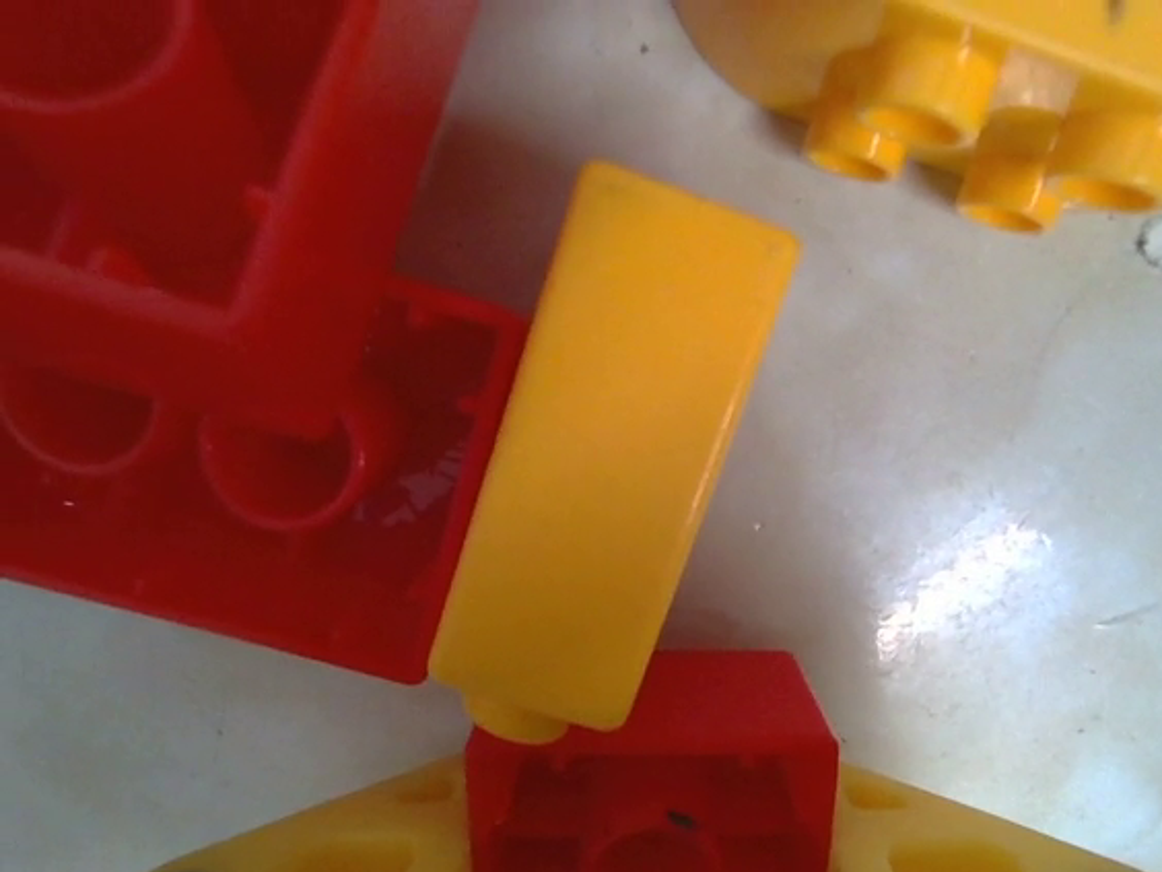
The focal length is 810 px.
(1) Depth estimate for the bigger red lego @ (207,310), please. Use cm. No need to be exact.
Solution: 4
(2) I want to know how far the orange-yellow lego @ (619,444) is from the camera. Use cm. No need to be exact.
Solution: 6
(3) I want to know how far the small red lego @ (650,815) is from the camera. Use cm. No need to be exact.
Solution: 7
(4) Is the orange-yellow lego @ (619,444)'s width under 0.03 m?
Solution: yes
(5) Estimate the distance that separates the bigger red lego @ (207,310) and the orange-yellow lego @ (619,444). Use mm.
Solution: 26
